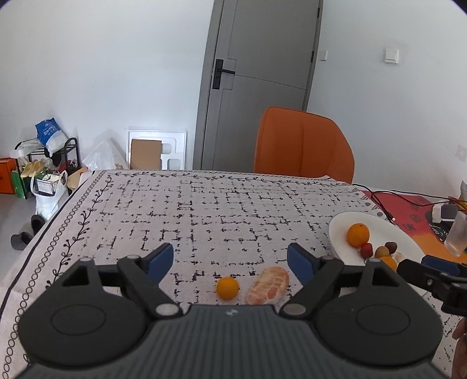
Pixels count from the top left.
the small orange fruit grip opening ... 1 inch.
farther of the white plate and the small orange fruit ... The white plate.
